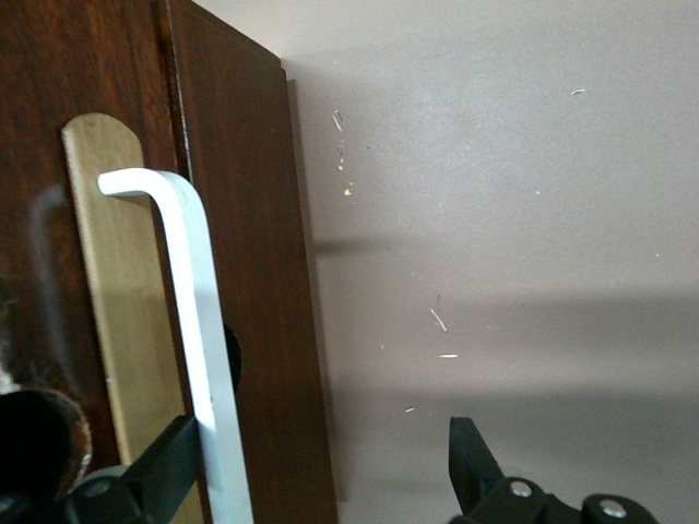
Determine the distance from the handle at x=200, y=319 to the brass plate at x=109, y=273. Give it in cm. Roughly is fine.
around 3 centimeters

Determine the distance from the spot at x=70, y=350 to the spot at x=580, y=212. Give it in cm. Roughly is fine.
around 24 centimeters

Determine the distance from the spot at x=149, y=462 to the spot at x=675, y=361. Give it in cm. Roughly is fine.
around 25 centimeters

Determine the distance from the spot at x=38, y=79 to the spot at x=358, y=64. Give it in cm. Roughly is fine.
around 18 centimeters

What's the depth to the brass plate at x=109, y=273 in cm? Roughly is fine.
around 14 centimeters

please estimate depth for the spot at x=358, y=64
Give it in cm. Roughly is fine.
around 26 centimeters

